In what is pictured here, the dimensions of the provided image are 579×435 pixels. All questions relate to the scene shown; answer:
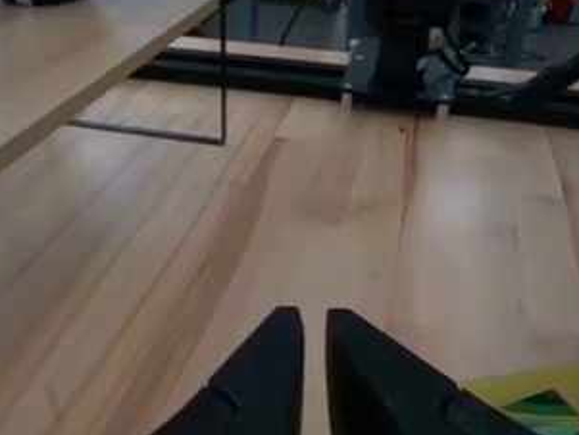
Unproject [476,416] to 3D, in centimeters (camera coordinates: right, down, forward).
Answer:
(2.0, 2.2, 6.8)

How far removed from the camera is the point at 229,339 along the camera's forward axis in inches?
15.77

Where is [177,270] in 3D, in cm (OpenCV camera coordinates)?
(-8.3, 4.0, 46.1)

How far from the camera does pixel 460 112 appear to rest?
0.744 meters

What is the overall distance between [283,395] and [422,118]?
692 mm

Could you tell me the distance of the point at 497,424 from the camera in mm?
66

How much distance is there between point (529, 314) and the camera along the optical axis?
0.439 meters

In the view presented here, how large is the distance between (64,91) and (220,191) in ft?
0.752

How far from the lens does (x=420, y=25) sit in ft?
2.243

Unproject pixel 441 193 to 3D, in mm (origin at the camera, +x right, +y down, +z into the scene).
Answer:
(139, -22, 580)

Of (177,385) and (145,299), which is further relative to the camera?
(145,299)

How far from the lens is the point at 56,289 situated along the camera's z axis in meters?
0.433

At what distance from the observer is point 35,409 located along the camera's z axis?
34.4 cm

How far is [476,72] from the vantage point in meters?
0.808

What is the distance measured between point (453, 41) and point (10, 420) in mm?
623

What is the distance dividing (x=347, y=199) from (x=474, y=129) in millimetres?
230

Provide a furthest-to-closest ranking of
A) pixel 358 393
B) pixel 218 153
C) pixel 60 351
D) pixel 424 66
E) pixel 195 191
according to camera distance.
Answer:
pixel 424 66 → pixel 218 153 → pixel 195 191 → pixel 60 351 → pixel 358 393

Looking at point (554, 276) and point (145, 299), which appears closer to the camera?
point (145, 299)

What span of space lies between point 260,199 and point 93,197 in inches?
5.84

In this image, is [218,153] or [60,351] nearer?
[60,351]

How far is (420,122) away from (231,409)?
0.684 meters

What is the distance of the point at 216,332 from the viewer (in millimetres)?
407

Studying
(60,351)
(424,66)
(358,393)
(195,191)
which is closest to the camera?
(358,393)
